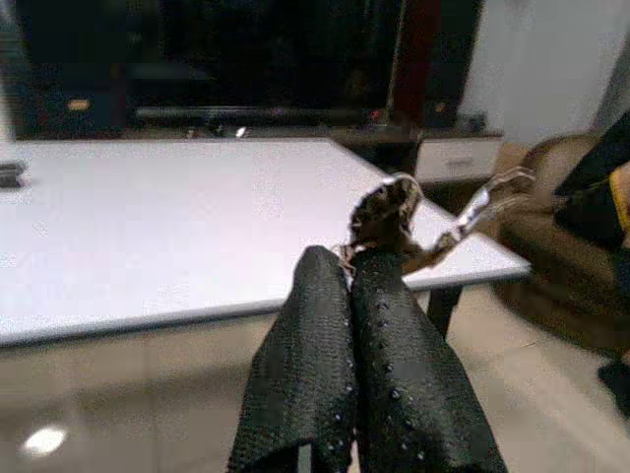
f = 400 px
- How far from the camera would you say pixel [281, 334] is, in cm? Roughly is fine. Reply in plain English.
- The distance between the lens and pixel [281, 334] is 7 cm.
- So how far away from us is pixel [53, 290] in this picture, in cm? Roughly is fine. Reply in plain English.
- Measured from the camera, pixel [53, 290] is 34 cm away.
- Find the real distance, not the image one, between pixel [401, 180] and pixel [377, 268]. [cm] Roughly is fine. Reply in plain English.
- In the real scene, pixel [401, 180] and pixel [377, 268] are separated by 2 cm, point to point.
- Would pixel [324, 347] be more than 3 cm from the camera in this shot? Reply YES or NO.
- YES
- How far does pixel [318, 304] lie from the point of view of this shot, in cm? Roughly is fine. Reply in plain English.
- The distance from the camera to pixel [318, 304] is 7 cm.
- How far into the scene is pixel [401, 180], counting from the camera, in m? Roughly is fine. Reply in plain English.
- The depth of pixel [401, 180] is 0.09 m.
